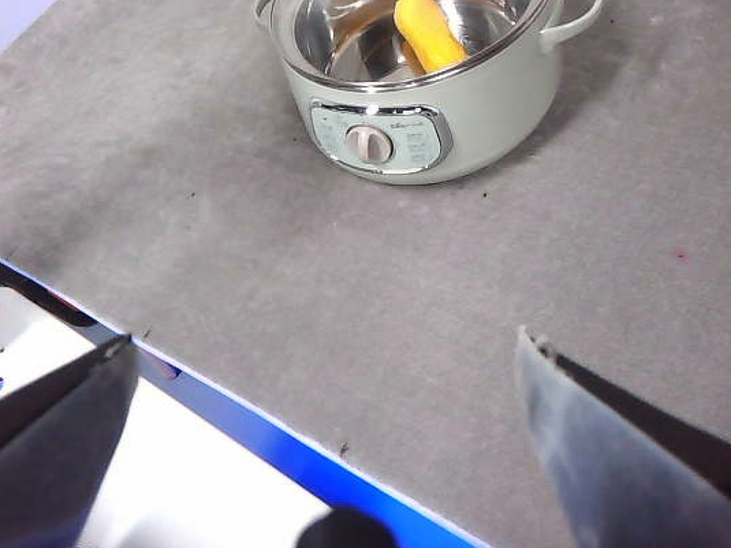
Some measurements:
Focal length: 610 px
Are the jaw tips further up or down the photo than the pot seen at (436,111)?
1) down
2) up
1)

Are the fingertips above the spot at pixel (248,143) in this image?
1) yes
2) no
2)

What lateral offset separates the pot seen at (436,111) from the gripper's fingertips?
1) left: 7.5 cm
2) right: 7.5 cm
2)

